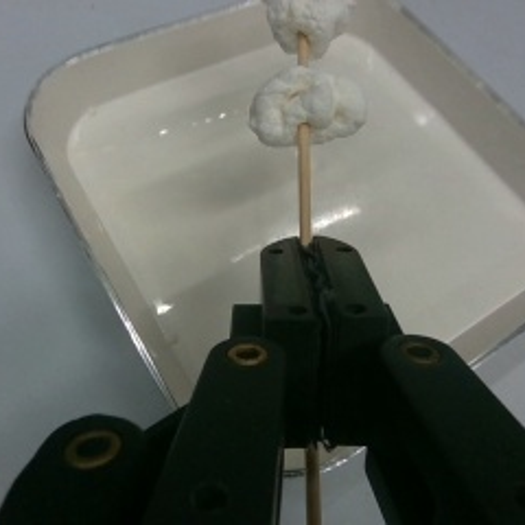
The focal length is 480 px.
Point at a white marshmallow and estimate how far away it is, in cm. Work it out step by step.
Pixel: (307, 95)
Edges: (252, 106), (364, 106)
Size in the image = 364 − 252 = 112 px
Physical size ≈ 2.3 cm
Distance from the camera = focal length × physical size / size in the image = 480 × 2.3 / 112 = 9.9 cm
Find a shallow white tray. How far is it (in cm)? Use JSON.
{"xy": [462, 206], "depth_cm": 16.9}
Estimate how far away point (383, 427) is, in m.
0.07
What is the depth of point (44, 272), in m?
0.14
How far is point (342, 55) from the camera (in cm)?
19.8
